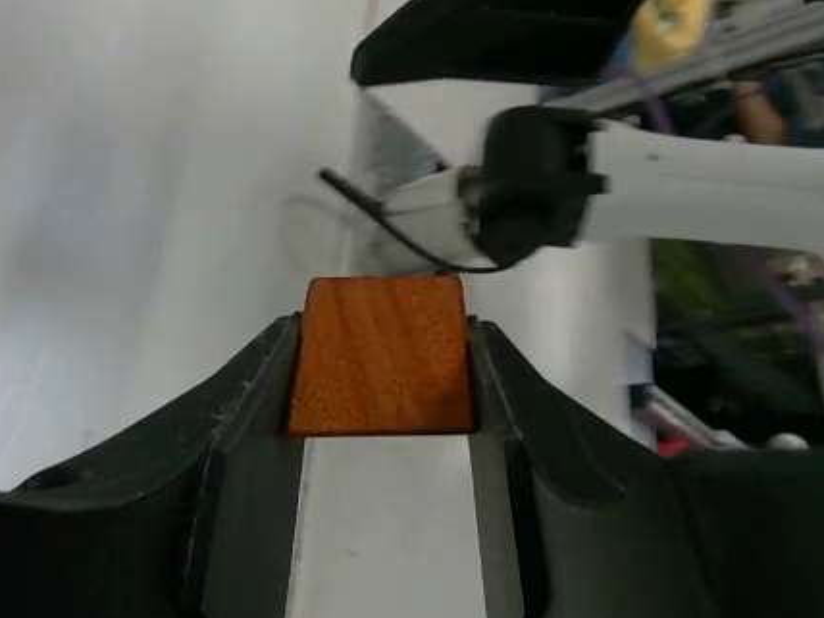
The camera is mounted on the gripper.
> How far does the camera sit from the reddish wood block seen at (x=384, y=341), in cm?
12.7 centimetres
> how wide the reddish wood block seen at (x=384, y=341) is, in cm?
2.8 centimetres
